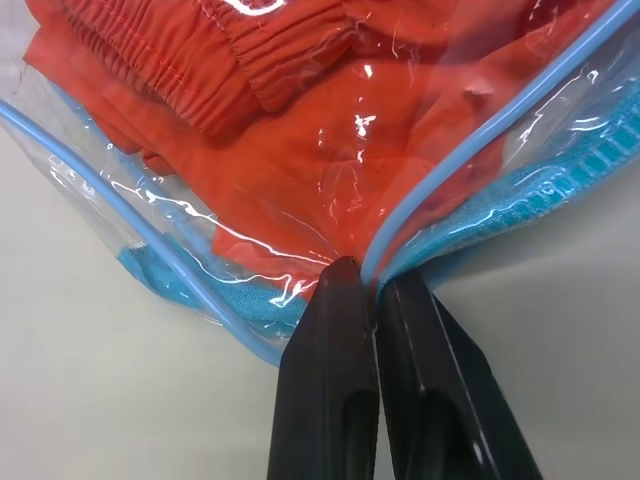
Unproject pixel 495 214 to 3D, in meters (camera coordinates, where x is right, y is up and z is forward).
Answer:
(0.033, 0.005, 0.073)

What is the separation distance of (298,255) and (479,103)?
5.8cm

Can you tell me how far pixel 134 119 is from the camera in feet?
0.43

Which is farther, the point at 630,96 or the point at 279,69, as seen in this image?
the point at 279,69

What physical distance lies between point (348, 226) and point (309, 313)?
0.04 m

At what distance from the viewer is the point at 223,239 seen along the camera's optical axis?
0.390 ft

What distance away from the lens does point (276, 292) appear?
0.359 feet

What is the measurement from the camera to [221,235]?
0.12m

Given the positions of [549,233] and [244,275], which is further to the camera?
[244,275]

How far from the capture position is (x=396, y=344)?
0.07 metres

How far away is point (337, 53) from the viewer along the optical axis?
0.312ft

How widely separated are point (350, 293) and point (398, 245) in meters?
0.02

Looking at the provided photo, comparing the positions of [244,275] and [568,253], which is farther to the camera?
[244,275]

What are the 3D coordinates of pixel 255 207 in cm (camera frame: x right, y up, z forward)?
(-1.9, 1.0, 11.5)

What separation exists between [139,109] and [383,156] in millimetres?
87

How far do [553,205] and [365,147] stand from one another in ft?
0.15

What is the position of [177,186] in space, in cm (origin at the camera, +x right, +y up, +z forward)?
(-5.1, 2.0, 14.0)

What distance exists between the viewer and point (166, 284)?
0.13 m

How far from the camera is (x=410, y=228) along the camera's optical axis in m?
0.08

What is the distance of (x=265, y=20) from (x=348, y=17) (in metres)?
0.02

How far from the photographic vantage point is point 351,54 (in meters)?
0.10
